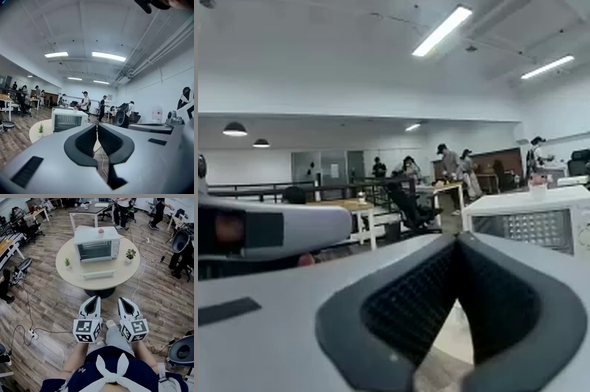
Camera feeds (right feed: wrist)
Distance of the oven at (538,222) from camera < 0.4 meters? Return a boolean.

false

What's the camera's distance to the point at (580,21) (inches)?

86.0 inches

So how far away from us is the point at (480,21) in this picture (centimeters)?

259.0 centimeters

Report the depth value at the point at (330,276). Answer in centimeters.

8.3 centimeters

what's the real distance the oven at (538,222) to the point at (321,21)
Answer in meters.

3.970 meters

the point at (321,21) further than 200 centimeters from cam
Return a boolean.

true

